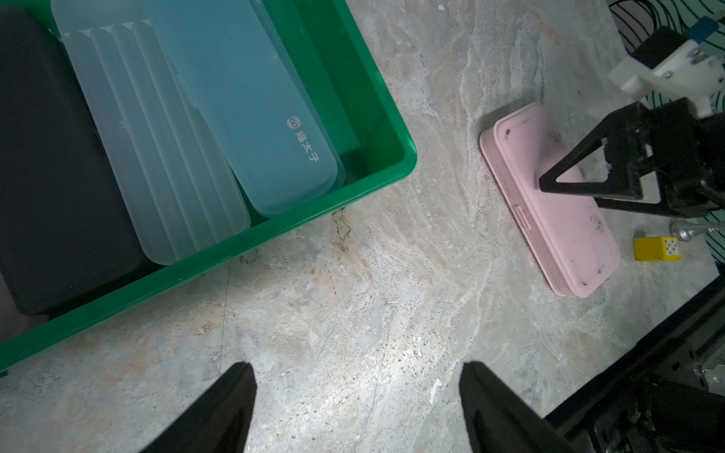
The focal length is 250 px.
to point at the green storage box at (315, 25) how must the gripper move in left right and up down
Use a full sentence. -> To center the green storage box at (315, 25) on the tool axis, the gripper moves 0.042 metres to the left and 0.141 metres up.
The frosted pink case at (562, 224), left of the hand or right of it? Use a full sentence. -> Horizontally, the frosted pink case at (562, 224) is offset from the gripper to the right.
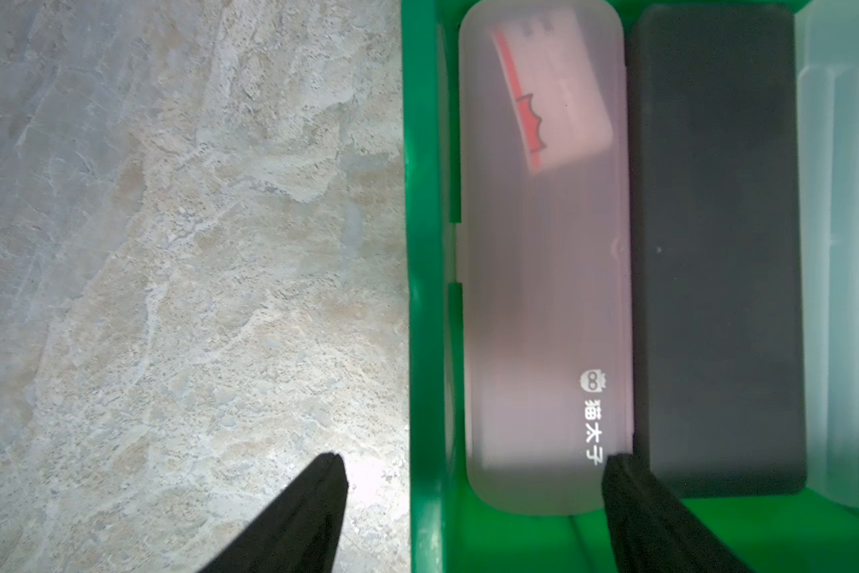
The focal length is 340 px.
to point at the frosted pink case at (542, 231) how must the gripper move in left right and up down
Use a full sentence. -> To center the frosted pink case at (542, 231) on the tool axis, the gripper moves 0.028 metres to the right and 0.040 metres up.
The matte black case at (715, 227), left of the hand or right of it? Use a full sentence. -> Horizontally, the matte black case at (715, 227) is offset from the gripper to the right.
